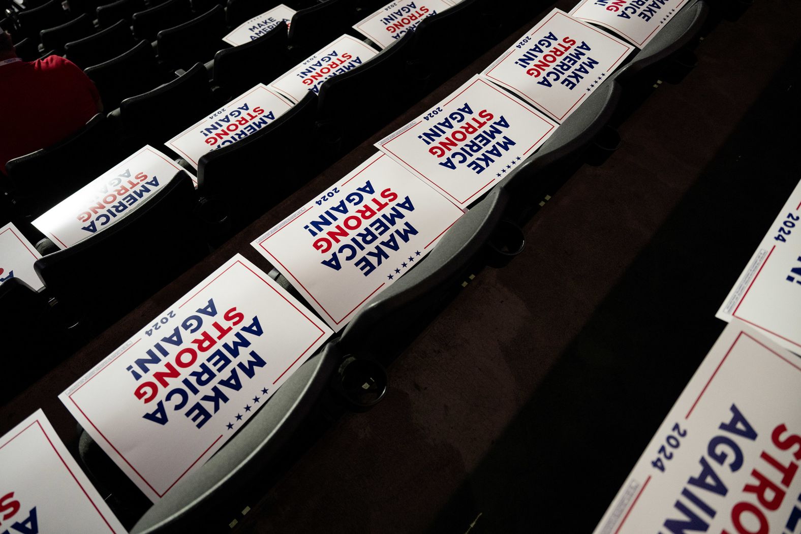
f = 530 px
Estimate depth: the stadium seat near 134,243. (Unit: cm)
The depth is 138 cm.
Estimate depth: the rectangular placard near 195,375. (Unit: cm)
The depth is 117 cm.
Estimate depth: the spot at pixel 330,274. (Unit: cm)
The depth is 131 cm.
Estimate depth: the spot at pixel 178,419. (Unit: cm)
The depth is 113 cm.
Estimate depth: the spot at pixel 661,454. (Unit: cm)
The depth is 89 cm.
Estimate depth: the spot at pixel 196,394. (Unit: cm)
The depth is 115 cm.
